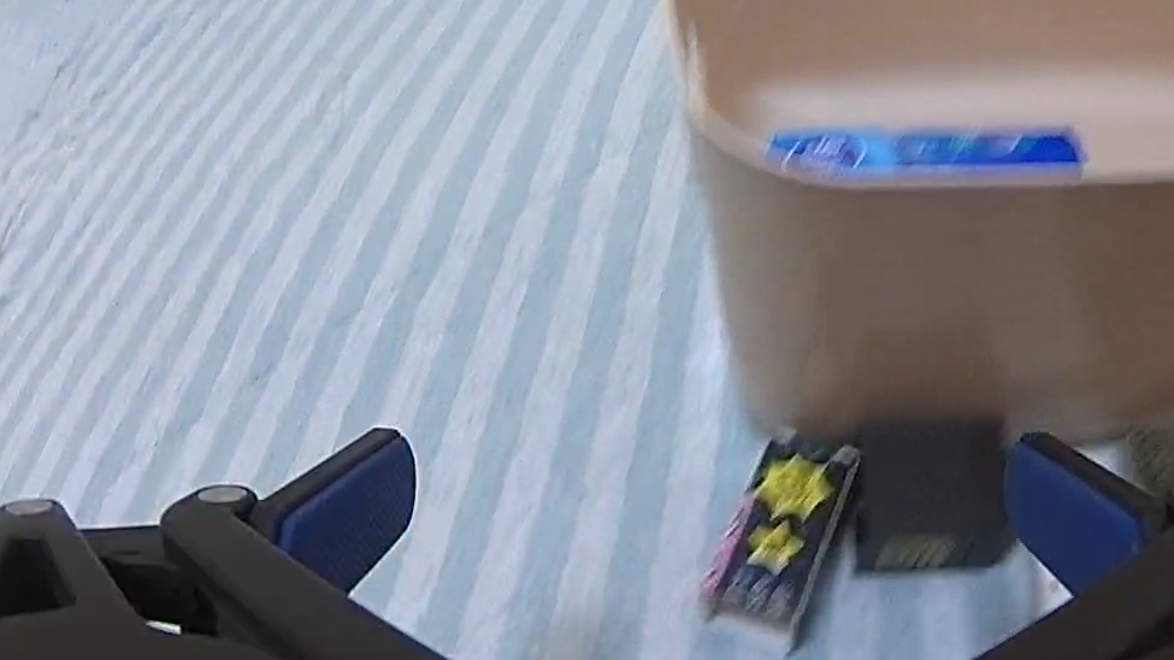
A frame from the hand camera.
If you average the pixel positions of the starred flat pack near column 778, row 542 and the striped pale-blue bedcover near column 289, row 115, is the result to the left or right of the striped pale-blue bedcover near column 289, row 115?
Answer:
right
Suppose the image is cut down the middle and the two halves trade places. Would the starred flat pack near column 778, row 542 then sit in the left-hand half?
Answer:
yes
To touch the starred flat pack near column 778, row 542, would the camera have to travel farther than the striped pale-blue bedcover near column 289, row 115 is from it?
Answer:
no
With y measured upward from the image's bottom edge, which of the starred flat pack near column 778, row 542 or the striped pale-blue bedcover near column 289, row 115 comes first when sorting by y ascending?
Answer:
the starred flat pack
